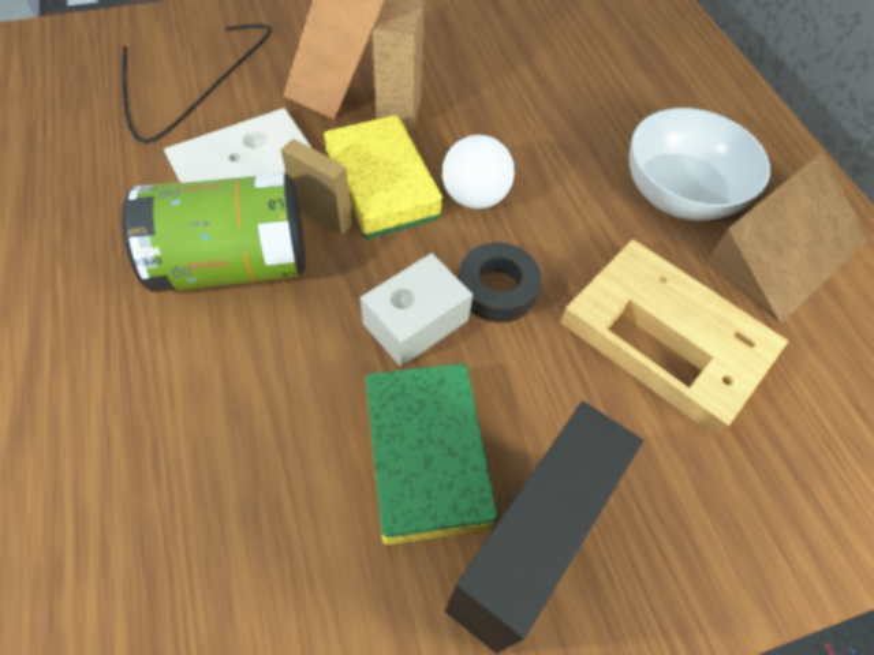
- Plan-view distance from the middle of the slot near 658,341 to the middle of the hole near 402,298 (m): 0.180
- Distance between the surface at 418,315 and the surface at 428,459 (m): 0.097
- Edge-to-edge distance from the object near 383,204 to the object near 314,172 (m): 0.003
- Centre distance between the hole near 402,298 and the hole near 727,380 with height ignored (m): 0.227
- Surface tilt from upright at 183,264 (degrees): 20
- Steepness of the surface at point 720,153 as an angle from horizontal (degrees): 53
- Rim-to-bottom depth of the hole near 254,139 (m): 0.008
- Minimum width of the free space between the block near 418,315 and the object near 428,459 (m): 0.015
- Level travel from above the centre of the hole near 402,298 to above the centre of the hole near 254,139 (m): 0.218
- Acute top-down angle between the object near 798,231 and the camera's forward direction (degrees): 45
